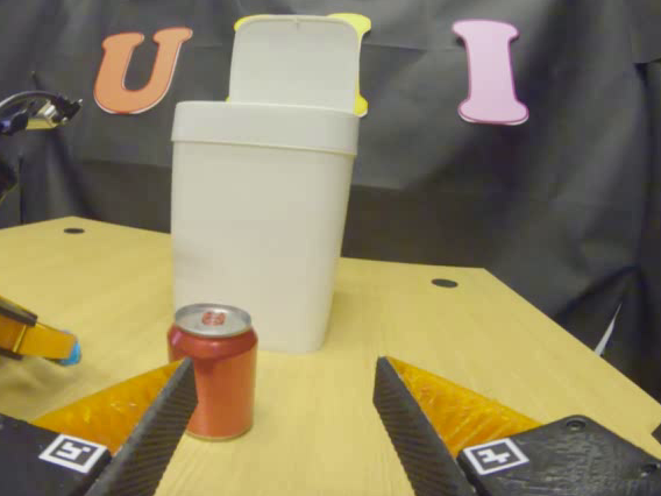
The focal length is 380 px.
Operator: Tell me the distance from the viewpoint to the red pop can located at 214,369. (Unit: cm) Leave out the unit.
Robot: 23.0
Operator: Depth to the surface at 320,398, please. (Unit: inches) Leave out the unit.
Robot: 13.1
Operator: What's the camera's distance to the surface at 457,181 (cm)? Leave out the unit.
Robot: 79.7
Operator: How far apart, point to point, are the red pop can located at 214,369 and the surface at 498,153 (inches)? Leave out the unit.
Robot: 30.7
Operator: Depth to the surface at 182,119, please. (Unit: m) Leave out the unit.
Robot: 0.334
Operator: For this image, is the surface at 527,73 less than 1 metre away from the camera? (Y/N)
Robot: Y
